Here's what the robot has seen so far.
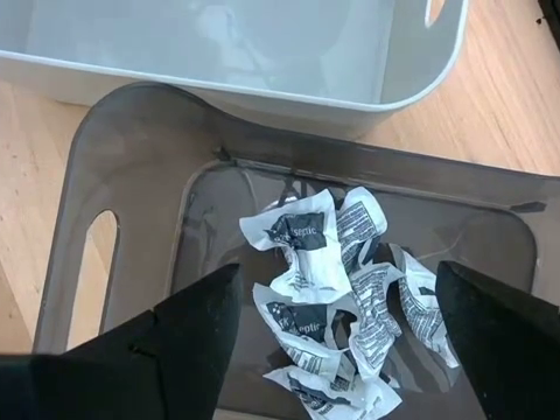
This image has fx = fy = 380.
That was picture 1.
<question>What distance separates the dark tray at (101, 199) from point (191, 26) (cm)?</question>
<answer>11</answer>
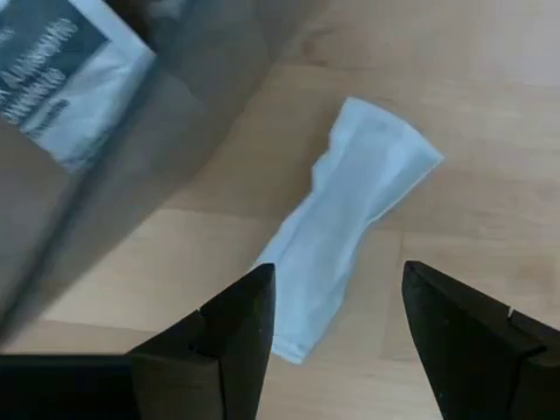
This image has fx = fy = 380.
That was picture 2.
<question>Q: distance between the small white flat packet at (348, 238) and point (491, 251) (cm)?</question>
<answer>5</answer>
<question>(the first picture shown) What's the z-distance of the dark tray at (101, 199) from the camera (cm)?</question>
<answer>12</answer>
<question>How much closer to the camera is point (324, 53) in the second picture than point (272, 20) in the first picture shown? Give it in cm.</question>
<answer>8</answer>
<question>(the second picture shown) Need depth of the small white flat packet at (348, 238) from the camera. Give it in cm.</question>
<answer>12</answer>
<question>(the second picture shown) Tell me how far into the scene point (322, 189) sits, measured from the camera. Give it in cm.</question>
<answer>12</answer>
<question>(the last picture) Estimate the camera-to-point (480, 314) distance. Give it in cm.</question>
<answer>7</answer>
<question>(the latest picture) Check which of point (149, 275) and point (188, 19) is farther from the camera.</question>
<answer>point (149, 275)</answer>
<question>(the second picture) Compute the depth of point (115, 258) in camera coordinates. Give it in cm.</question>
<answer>14</answer>
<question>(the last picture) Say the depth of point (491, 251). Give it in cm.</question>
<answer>12</answer>
